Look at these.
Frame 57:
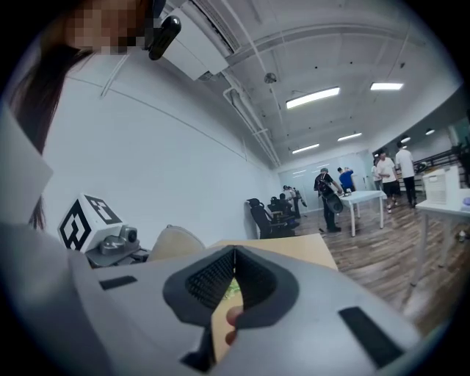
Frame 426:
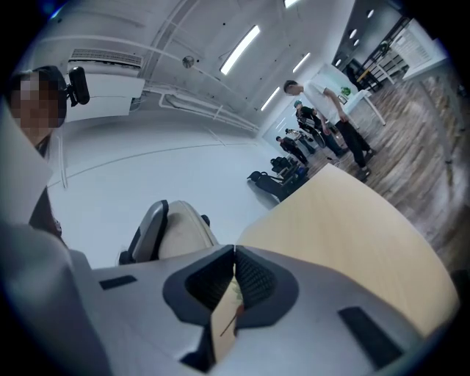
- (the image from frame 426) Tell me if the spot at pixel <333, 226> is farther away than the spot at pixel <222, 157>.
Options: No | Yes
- No
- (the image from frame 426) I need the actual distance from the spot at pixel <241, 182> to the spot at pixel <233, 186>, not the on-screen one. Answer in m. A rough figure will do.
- 0.3 meters
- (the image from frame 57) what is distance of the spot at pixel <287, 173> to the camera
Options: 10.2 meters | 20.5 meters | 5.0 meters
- 5.0 meters
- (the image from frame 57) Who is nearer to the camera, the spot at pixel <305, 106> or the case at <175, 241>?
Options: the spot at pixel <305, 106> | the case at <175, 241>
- the case at <175, 241>
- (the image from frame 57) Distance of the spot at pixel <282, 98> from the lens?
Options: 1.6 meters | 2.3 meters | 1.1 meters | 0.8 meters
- 2.3 meters
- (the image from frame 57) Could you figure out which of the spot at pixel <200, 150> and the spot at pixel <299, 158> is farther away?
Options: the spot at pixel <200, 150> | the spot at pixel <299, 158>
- the spot at pixel <299, 158>
